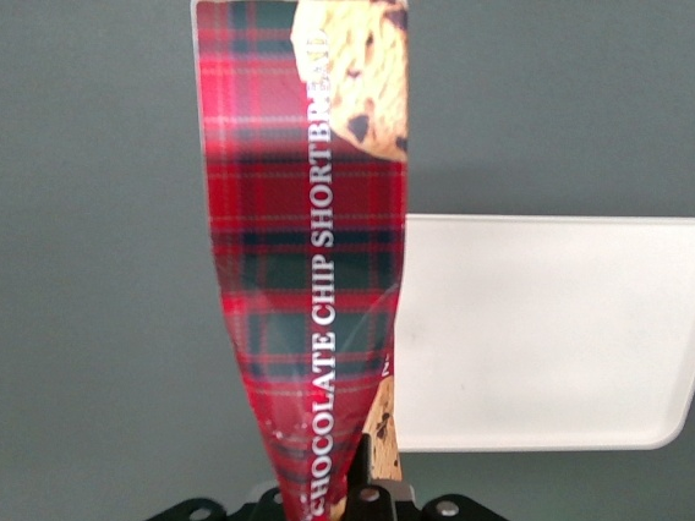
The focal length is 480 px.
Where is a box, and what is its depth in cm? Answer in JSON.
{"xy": [310, 246], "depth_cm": 8.5}
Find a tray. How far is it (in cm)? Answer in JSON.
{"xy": [550, 330], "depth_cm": 48.9}
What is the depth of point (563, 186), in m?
0.432
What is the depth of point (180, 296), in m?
0.462
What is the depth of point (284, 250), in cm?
8.5
